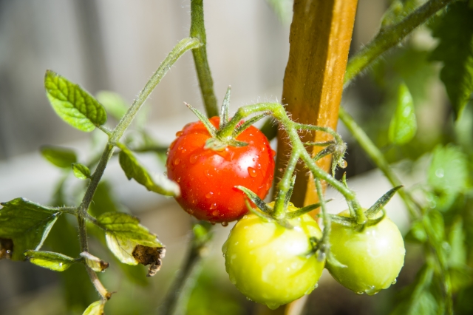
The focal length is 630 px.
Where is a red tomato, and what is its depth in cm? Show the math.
Location: (219, 171)
Endpoints: (168, 174), (273, 170)
Apparent size = sqrt((273 - 168)^2 + (174 - 170)^2) = 105 px
True size: about 4.2 cm
Distance from the camera = focal length * true size / apparent size = 630 * 4.2 / 105 = 25.2 cm
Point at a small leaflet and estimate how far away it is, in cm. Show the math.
Location: (49, 259)
Endpoints: (24, 255), (76, 262)
Apparent size = sqrt((76 - 24)^2 + (262 - 255)^2) = 52 px
True size: about 2.0 cm
Distance from the camera = focal length * true size / apparent size = 630 * 2.0 / 52 = 24.2 cm
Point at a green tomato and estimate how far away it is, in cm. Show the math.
Location: (273, 259)
Endpoints: (222, 250), (323, 266)
Apparent size = sqrt((323 - 222)^2 + (266 - 250)^2) = 102 px
True size: about 3.7 cm
Distance from the camera = focal length * true size / apparent size = 630 * 3.7 / 102 = 22.9 cm
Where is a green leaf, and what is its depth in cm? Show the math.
Location: (131, 241)
Endpoints: (100, 215), (160, 265)
Apparent size = sqrt((160 - 100)^2 + (265 - 215)^2) = 78 px
True size: about 3.0 cm
Distance from the camera = focal length * true size / apparent size = 630 * 3.0 / 78 = 24.2 cm
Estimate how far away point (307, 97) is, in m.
0.264
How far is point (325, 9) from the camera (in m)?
0.243
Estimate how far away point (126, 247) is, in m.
0.243
